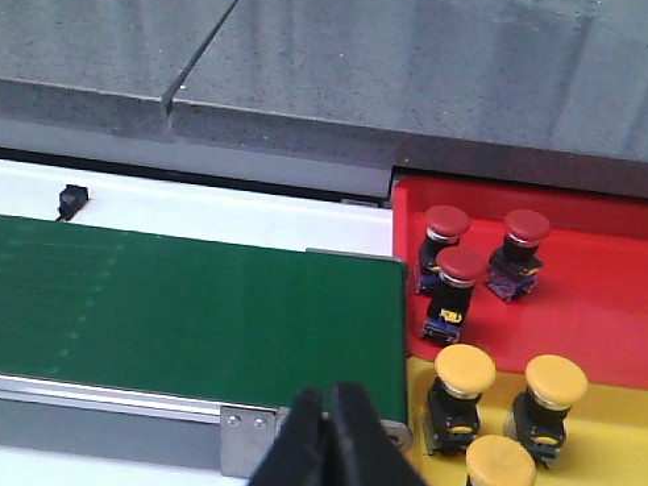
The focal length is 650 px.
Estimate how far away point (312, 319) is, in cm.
44.0
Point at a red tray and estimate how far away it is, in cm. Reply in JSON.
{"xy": [639, 298], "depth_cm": 58.8}
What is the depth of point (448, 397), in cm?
41.7
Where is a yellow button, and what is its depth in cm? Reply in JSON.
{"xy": [502, 469], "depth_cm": 35.3}
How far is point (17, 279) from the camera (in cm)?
44.4
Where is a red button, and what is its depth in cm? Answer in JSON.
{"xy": [449, 221], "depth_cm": 52.8}
